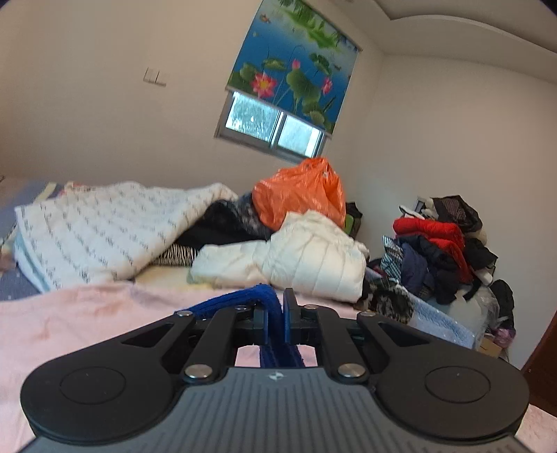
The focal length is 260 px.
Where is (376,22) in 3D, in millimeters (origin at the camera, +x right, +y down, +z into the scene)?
(1012, -2102, 1854)

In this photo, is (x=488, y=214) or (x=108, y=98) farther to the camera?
(x=488, y=214)

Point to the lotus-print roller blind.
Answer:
(296,59)

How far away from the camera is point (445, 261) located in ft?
4.41

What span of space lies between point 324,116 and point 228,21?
1.25 meters

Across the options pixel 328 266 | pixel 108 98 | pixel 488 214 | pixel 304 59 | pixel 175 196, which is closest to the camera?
pixel 328 266

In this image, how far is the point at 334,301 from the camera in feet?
2.17

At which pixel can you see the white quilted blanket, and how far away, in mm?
(94, 230), 569 mm

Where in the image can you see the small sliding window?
[273, 127]

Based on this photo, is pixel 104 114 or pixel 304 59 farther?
pixel 304 59

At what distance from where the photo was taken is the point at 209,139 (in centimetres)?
176.2

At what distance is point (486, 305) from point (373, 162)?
1.78m

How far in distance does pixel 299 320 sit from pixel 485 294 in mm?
1911

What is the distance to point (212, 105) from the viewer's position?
1666 millimetres

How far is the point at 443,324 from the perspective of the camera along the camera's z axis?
727mm

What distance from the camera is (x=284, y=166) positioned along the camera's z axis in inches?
88.47

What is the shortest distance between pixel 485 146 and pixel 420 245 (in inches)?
48.56

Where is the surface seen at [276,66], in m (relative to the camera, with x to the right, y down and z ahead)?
(0.001, -1.306, 1.790)

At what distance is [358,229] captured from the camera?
255.3 centimetres

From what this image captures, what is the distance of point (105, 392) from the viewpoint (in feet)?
0.15
